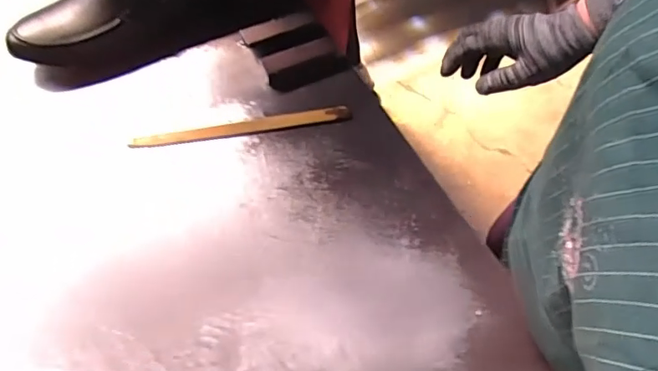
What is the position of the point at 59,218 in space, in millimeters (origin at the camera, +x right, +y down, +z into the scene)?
(-294, 34, 596)

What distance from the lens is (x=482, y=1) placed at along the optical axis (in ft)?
6.093

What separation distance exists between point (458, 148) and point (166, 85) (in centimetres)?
98.8

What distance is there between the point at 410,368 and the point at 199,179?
314 mm

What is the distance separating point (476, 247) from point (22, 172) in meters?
0.530

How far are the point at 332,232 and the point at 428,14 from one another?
1457mm

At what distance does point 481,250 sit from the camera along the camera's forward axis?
0.573 metres

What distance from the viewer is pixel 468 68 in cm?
54.7

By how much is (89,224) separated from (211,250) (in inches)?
5.38

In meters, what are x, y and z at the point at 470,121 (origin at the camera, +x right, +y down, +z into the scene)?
(0.438, -0.197, 1.548)

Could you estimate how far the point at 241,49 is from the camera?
27.75 inches

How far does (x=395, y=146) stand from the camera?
647 mm

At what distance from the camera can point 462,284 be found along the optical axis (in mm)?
557

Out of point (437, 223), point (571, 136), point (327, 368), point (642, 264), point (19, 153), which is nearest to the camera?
point (642, 264)

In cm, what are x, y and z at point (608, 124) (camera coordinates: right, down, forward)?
(13.6, -2.9, 23.8)

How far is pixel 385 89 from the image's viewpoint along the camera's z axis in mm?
1558

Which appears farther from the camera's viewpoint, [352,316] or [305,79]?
[305,79]

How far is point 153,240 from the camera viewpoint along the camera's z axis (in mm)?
578

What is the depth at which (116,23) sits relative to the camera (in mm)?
660

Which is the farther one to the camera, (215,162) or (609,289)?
(215,162)

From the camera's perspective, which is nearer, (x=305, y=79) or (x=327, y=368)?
(x=327, y=368)

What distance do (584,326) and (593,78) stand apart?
5.03 inches

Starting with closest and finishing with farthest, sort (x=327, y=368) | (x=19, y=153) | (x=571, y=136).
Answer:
(x=571, y=136) < (x=327, y=368) < (x=19, y=153)
